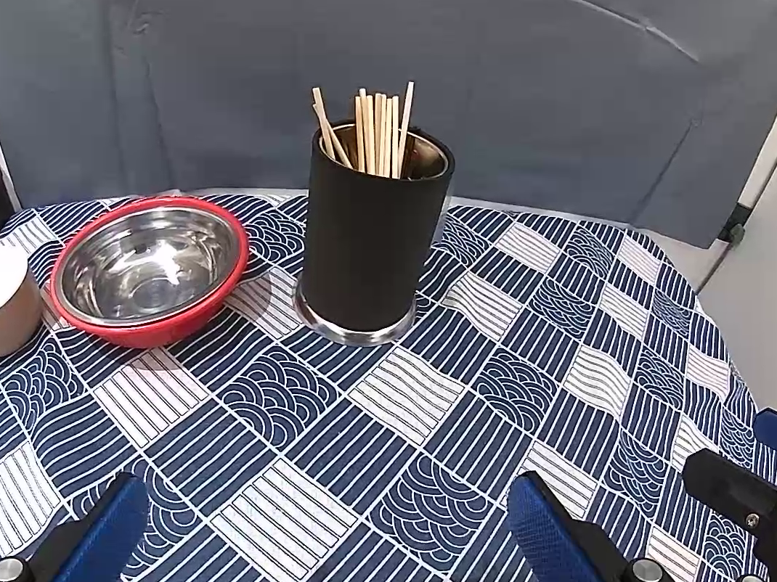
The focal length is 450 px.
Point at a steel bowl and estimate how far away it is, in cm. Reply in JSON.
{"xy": [135, 269], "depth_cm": 40.2}
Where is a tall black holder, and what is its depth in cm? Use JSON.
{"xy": [369, 226], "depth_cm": 30.7}
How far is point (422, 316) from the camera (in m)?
0.43
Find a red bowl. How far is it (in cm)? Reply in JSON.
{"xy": [163, 332], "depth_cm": 33.1}
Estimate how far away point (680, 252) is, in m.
0.62
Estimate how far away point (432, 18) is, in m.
0.36
